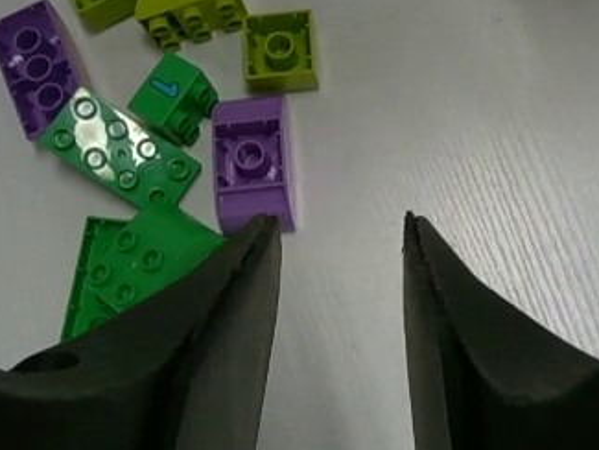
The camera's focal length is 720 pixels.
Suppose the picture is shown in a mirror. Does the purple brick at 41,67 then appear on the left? No
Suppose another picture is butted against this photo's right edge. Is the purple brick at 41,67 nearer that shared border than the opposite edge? No
